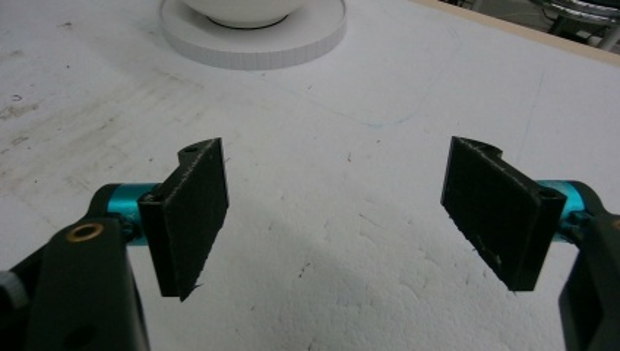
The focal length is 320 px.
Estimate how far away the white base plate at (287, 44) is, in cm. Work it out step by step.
Real span ~ 14.6 cm
Opposite edges: (165, 35), (342, 35)
Span in pixels = 342 - 165 = 177 px
Depth = focal length * real span / span in pixels = 320 * 14.6 / 177 = 26.4 cm
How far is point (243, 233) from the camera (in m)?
0.16
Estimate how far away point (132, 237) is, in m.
0.08
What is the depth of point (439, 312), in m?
0.14
